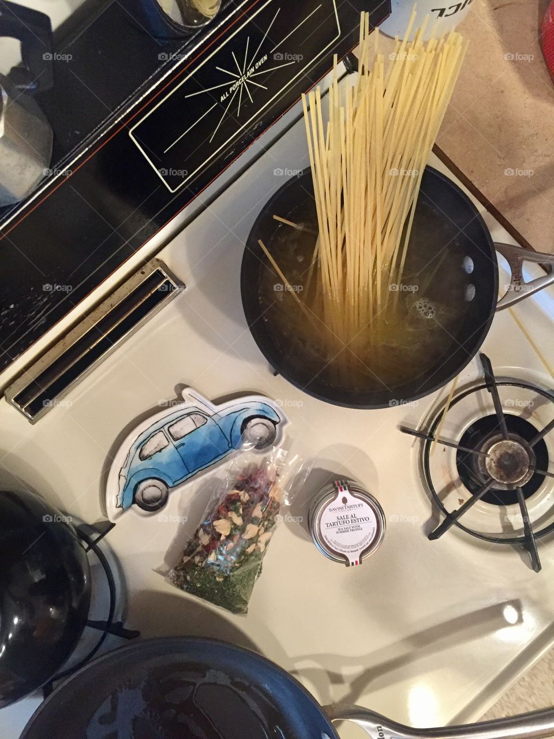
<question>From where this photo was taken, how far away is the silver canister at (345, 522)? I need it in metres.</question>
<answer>0.570 m.</answer>
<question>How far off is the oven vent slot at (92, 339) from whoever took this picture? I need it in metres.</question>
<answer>0.569 m.</answer>
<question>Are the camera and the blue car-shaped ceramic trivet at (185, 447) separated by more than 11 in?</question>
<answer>Yes.</answer>
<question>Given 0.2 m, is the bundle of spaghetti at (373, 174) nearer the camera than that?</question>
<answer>No.</answer>
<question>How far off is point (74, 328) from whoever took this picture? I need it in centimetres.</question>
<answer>56.4 cm.</answer>
